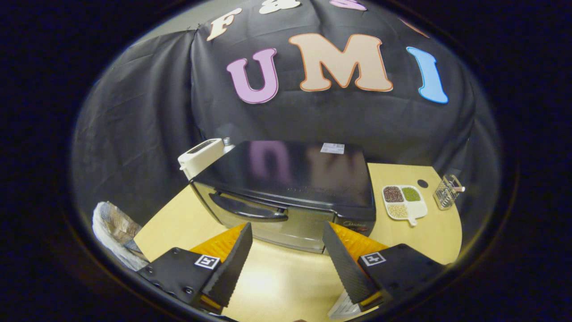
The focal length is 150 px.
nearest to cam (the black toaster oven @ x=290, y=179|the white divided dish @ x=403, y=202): black toaster oven
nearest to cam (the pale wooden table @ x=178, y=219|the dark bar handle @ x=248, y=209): dark bar handle
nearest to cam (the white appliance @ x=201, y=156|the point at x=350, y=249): point at x=350, y=249
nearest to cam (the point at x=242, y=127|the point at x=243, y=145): point at x=243, y=145
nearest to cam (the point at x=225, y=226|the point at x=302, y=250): point at x=302, y=250
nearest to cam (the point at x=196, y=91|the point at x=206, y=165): point at x=206, y=165
